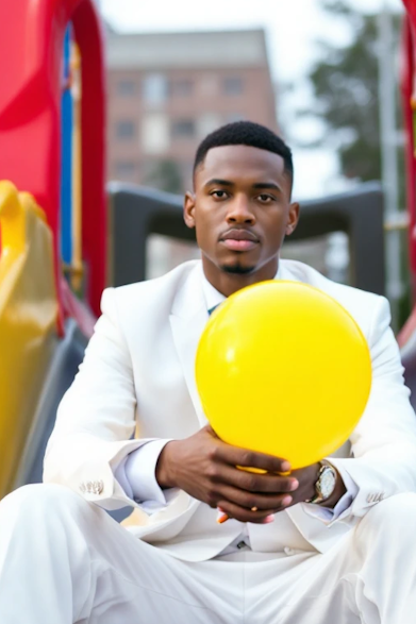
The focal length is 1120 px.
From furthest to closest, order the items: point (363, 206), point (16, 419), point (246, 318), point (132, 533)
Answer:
point (363, 206) > point (16, 419) > point (132, 533) > point (246, 318)

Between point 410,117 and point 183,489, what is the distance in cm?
396

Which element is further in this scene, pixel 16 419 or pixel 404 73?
pixel 404 73

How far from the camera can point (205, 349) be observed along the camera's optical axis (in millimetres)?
1850

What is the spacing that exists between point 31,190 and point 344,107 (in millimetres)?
29555

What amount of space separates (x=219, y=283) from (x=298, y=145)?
30.3 meters

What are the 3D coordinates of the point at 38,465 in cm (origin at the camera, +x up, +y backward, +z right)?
(-39, -286, -43)

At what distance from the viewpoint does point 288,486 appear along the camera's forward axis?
6.09 ft

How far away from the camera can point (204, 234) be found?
102 inches

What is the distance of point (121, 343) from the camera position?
257 cm

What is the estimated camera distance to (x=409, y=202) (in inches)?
227

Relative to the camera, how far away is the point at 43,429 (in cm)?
297

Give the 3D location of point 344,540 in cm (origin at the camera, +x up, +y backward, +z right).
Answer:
(-43, -210, 26)

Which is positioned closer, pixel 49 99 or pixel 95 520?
pixel 95 520

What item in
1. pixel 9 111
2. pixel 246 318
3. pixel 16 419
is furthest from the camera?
pixel 9 111

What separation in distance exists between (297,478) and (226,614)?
1.41 ft

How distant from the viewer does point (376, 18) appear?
31.5 meters

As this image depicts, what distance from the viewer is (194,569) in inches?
89.5

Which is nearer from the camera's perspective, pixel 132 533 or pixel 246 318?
pixel 246 318

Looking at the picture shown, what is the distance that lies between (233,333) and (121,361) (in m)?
0.79

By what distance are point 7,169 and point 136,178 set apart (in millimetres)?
49143

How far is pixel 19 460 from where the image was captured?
280 cm

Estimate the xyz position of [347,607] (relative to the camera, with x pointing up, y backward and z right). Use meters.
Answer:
(-0.56, -2.09, 0.26)
